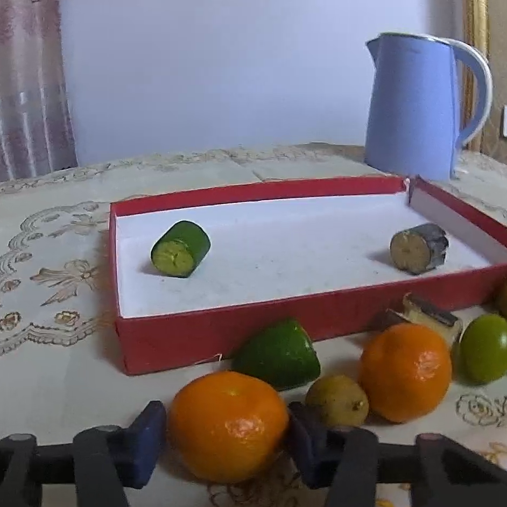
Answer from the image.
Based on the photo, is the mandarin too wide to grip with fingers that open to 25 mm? Yes
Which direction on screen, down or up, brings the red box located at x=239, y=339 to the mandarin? Down
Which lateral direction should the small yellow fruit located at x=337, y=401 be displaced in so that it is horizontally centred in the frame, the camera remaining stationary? Left
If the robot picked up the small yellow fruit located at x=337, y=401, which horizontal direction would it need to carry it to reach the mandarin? Left
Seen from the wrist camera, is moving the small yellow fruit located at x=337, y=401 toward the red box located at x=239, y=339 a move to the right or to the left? Left
